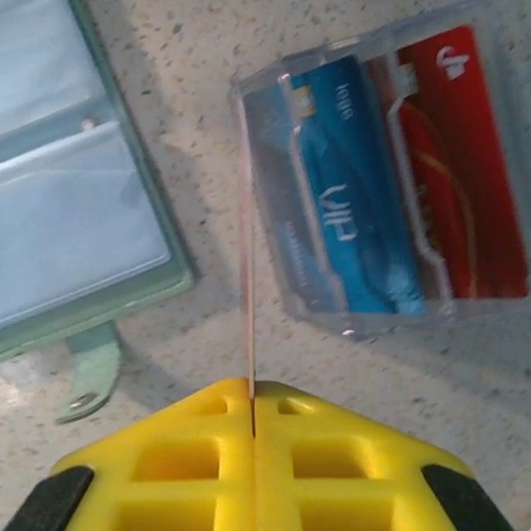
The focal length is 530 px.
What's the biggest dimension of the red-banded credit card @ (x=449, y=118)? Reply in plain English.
The maximum extent of the red-banded credit card @ (x=449, y=118) is roughly 8.8 cm.
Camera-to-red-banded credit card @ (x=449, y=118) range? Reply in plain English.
The red-banded credit card @ (x=449, y=118) appears at a camera distance of 17.4 cm.
